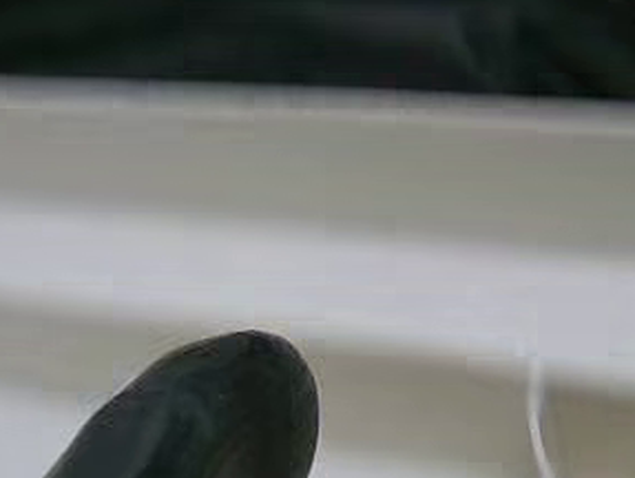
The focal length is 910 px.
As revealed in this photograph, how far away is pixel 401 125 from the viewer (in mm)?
194

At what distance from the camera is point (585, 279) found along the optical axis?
0.158m

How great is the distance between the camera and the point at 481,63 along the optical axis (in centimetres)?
21.5

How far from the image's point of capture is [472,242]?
17.6cm

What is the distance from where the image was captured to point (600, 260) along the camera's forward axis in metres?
0.162
